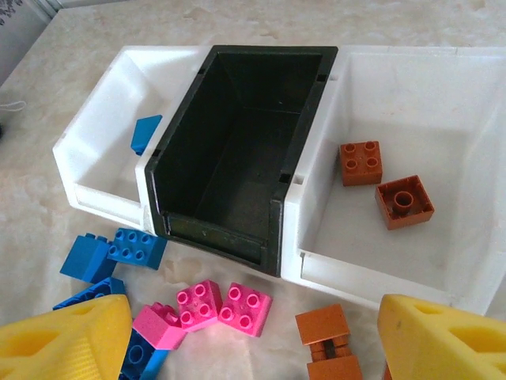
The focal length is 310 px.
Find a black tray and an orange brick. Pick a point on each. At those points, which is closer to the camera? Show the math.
Black tray: pixel (217, 233), depth ≈ 24.5 cm
Orange brick: pixel (326, 332), depth ≈ 20.1 cm
Depths: 20.1 < 24.5
Closer: orange brick
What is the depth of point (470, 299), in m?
0.168
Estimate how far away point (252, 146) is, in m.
0.323
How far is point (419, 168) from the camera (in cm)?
26.0
